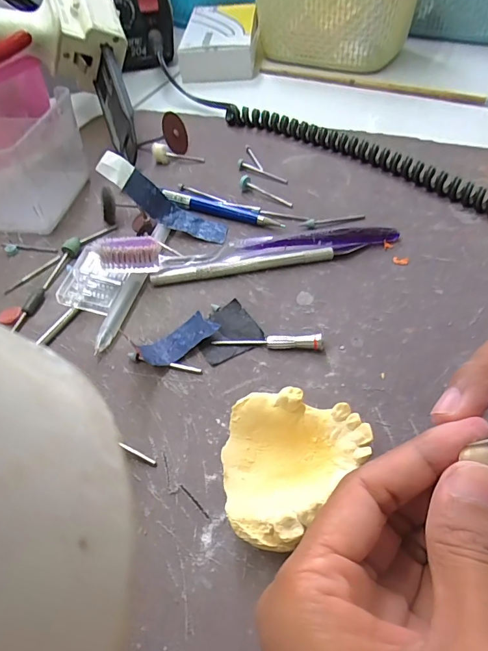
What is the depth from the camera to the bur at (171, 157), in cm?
34.9
